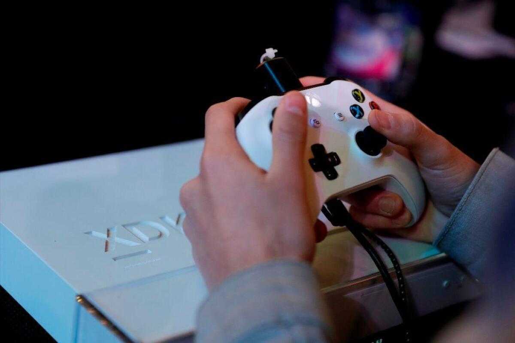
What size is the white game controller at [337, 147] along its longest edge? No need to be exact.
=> 0.14 metres
